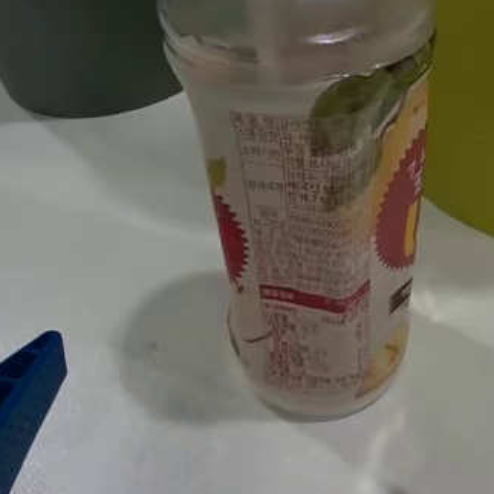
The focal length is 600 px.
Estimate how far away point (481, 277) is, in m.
0.262
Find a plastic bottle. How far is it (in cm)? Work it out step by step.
Position in the image: (305, 138)
Edges: (165, 49), (432, 49)
Apparent size = 432 − 165 = 267 px
True size ≈ 6.1 cm
Depth = focal length × true size / apparent size = 600 × 6.1 / 267 = 13.7 cm
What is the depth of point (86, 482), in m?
0.201
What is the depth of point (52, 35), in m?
0.340
